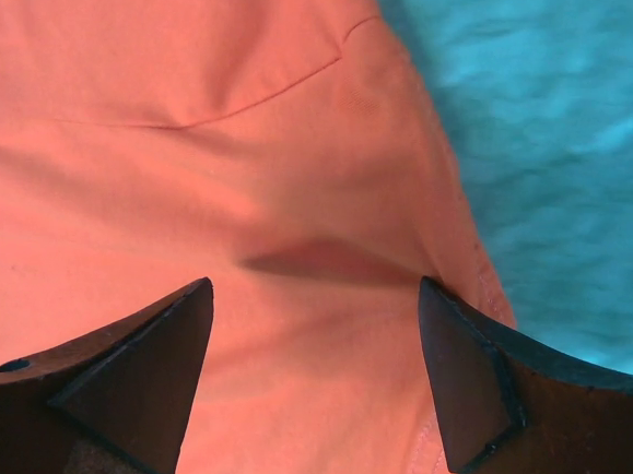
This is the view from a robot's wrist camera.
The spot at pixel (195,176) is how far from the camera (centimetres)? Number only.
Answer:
16.3
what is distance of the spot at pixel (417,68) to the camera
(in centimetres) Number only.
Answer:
12.4
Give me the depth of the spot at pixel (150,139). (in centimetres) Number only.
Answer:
16.4
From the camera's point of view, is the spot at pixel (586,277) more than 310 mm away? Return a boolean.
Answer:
false
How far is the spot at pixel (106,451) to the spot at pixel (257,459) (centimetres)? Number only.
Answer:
14.3
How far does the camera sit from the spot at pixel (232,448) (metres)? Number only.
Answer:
0.211
